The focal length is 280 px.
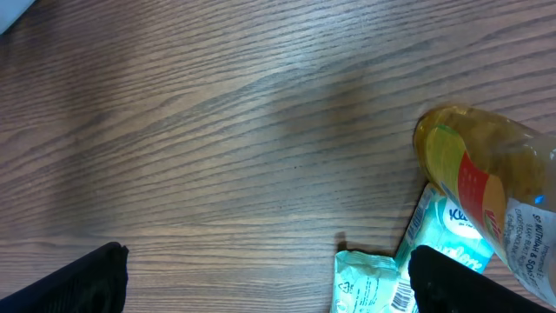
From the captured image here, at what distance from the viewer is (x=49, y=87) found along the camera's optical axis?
254 millimetres

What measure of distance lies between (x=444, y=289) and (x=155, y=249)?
280mm

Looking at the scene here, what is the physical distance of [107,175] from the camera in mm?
272

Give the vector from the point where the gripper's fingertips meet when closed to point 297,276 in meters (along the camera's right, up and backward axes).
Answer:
(0.021, -0.080, -0.170)

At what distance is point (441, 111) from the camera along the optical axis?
187mm

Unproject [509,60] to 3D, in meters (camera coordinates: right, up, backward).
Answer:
(0.151, 0.061, -0.180)

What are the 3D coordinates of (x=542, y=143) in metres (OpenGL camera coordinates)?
(0.096, 0.004, -0.100)

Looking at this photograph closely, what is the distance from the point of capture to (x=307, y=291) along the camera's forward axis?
0.268 metres

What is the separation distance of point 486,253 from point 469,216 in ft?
0.297

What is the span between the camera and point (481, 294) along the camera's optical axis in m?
0.064

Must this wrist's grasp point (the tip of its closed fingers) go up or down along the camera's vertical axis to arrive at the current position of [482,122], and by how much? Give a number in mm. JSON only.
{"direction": "up", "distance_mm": 52}

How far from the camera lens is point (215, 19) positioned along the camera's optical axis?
0.682 feet

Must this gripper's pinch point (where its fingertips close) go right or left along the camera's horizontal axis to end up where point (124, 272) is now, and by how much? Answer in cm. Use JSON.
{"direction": "left", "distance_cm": 5.1}

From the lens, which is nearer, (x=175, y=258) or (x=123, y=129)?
(x=123, y=129)

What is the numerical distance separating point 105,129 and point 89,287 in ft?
0.712

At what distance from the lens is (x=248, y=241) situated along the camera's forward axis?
0.264m

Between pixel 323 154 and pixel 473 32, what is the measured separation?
0.127 m

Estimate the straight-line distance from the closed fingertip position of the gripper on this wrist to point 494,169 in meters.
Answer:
0.091

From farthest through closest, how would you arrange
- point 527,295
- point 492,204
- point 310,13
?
point 527,295, point 310,13, point 492,204

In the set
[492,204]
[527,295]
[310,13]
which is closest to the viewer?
[492,204]

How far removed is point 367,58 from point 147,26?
6.70 inches

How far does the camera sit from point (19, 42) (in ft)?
0.806

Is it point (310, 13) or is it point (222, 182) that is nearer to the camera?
point (310, 13)

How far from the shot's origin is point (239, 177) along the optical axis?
24.5 cm

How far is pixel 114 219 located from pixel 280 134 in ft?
0.652

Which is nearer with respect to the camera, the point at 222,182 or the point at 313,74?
the point at 313,74

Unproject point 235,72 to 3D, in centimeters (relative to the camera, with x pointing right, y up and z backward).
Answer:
(-3.0, 6.4, -21.7)
